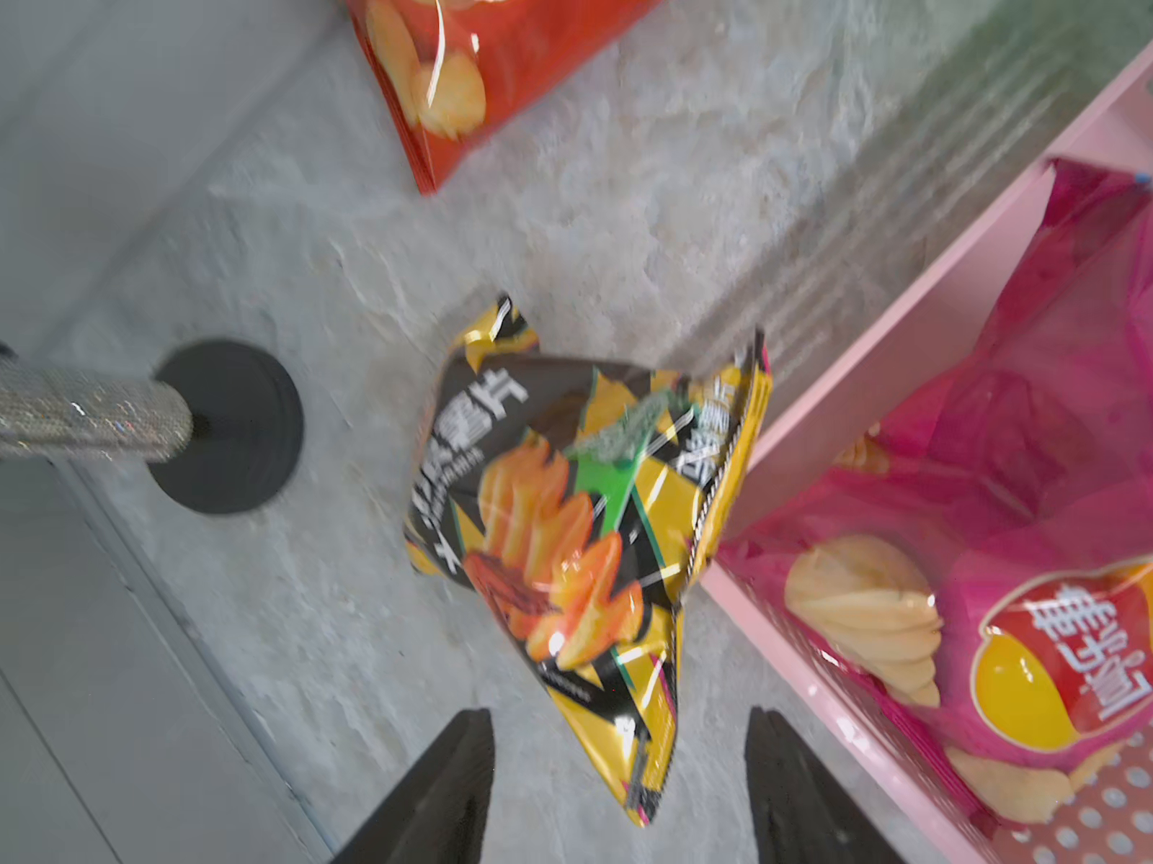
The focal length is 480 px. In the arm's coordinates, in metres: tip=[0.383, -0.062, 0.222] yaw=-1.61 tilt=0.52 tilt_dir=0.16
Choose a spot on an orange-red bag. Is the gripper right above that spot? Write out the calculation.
Orange-red bag: at (465, 61)
Where the gripper would land: (649, 613)
Gap right in the image: about -0.102 m
Gap up in the image: about 0.256 m
Image right, in the arm's axes = (cos(yaw), sin(yaw)) = (cos(-1.61), sin(-1.61)) = (-0.039, -0.999)
Image up, in the arm's axes = (-sin(yaw), cos(yaw)) = (0.999, -0.039)
Move = gap right * image right + gap up * image up = -0.102 * (-0.039, -0.999) + 0.256 * (0.999, -0.039) = (0.260, 0.092) m
Goal = tip + move = (0.383, -0.062) + (0.260, 0.092) = (0.643, 0.030) m
Length of the move = sqrt(0.260^2 + 0.092^2) = 0.276 m
Lined up (within 0.02 m)? 0.276 >= 0.02, so no
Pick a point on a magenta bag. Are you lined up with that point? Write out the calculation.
Magenta bag: at (1061, 526)
Where the gripper would land: (649, 613)
Gap right in the image: about 0.148 m
Gap up in the image: about 0.028 m
Image right, in the arm's axes = (cos(yaw), sin(yaw)) = (cos(-1.61), sin(-1.61)) = (-0.039, -0.999)
Image up, in the arm's axes = (-sin(yaw), cos(yaw)) = (0.999, -0.039)
Move = gap right * image right + gap up * image up = 0.148 * (-0.039, -0.999) + 0.028 * (0.999, -0.039) = (0.022, -0.149) m
Goal = tip + move = (0.383, -0.062) + (0.022, -0.149) = (0.405, -0.211) m
Length of the move = sqrt(0.022^2 + (-0.149)^2) = 0.151 m
Lined up (within 0.02 m)? 0.151 >= 0.02, so no
